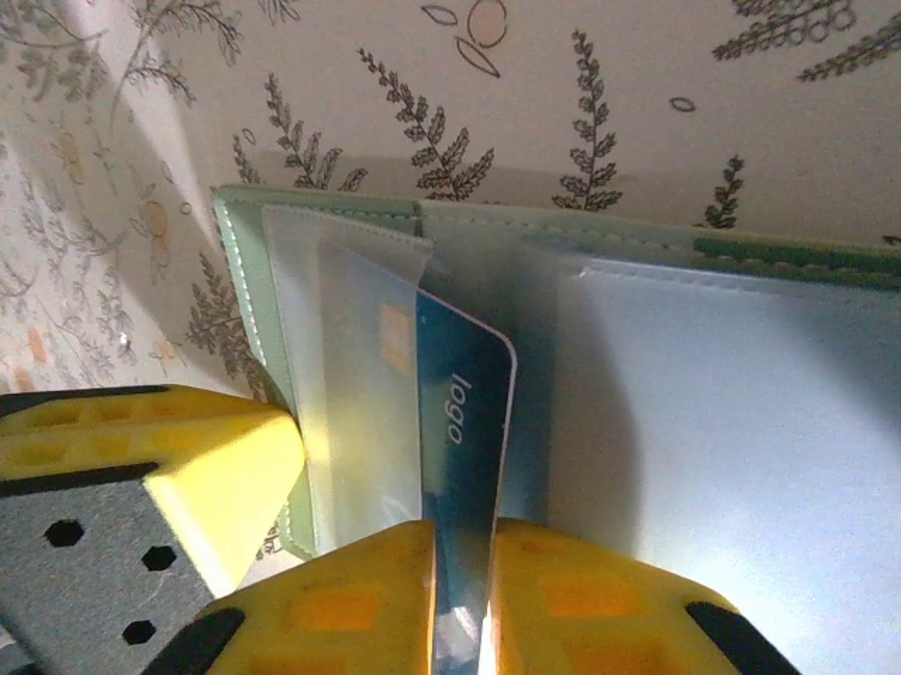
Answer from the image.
Input: If you faced the camera, which of your ears, left or right, would be nearer to the holder at pixel 248,269?
Output: right
Input: If you had to point to where the holder at pixel 248,269 isn't, would you point left or right of centre?
Output: right
